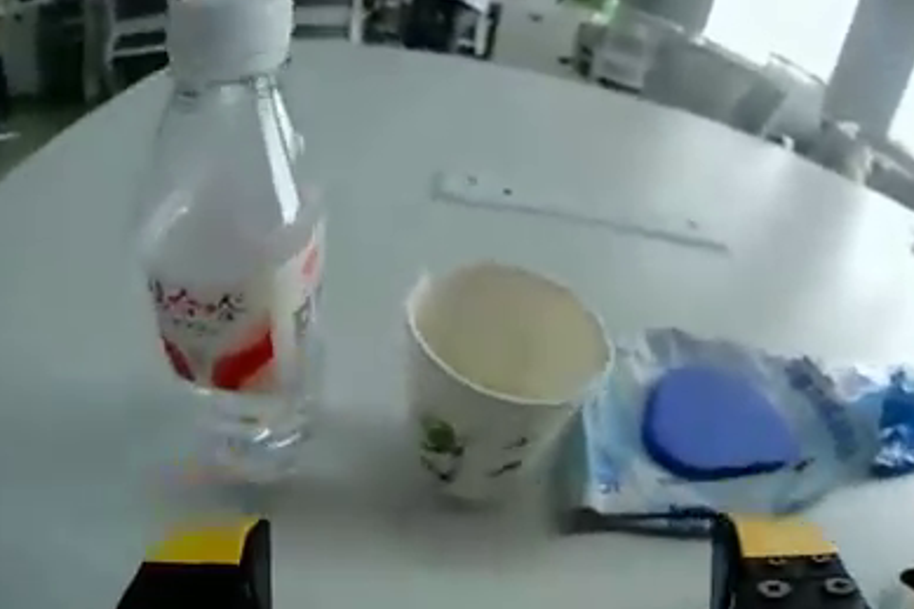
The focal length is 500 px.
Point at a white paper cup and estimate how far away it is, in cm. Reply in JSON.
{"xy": [508, 349], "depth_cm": 20.5}
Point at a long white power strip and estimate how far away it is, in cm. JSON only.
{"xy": [466, 189], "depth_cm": 42.3}
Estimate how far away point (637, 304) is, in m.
0.342
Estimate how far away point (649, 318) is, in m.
0.332
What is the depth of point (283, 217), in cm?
12.4
